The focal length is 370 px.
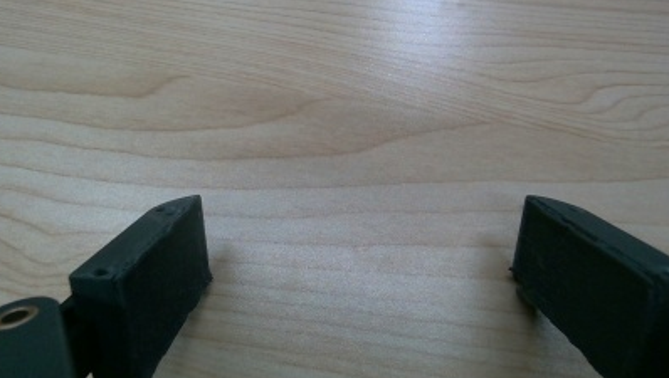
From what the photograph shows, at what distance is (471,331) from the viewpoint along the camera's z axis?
0.309 feet

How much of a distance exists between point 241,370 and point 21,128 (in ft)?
0.37

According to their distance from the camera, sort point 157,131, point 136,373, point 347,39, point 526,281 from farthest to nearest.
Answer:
point 347,39, point 157,131, point 526,281, point 136,373

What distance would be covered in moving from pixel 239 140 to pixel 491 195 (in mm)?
83

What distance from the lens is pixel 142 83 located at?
13.3cm

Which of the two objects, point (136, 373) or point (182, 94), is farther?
point (182, 94)

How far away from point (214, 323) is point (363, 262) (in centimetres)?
4.3

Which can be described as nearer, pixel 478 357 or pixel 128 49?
pixel 478 357

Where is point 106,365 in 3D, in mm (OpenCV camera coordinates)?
(-38, 29, 60)

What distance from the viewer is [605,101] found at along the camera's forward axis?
131 mm

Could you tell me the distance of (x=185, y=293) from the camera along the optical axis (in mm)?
76

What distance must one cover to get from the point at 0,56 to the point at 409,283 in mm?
172

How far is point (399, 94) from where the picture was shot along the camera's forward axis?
0.432ft

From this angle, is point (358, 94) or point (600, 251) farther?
point (358, 94)

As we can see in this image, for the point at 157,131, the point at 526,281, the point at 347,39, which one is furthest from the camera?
the point at 347,39

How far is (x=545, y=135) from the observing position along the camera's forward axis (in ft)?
0.41

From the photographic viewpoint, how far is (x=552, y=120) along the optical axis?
12.7cm

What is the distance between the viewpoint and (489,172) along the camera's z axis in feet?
0.38

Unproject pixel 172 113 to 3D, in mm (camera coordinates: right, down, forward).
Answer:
(-57, -26, 127)

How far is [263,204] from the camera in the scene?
0.363ft

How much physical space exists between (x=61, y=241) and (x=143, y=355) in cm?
6.4

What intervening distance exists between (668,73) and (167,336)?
7.28 inches

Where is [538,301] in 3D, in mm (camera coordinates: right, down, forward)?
(47, 26, 85)
